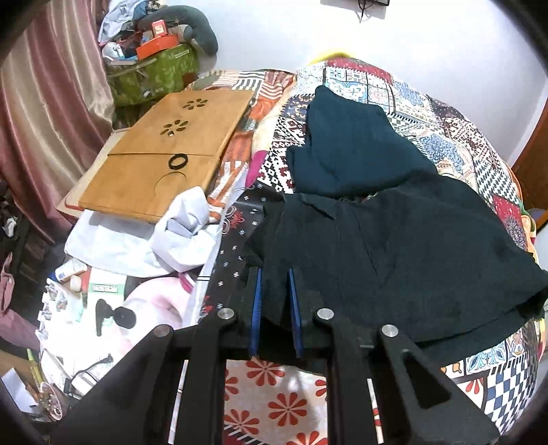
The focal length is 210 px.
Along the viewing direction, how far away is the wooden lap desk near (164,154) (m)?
0.398m
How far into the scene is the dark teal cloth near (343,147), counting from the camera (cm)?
35.0cm
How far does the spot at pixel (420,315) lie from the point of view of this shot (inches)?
4.1in
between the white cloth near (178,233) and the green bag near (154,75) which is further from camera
the green bag
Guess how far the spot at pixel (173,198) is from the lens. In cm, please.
33.6cm
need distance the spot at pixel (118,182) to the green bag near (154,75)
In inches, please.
39.4in
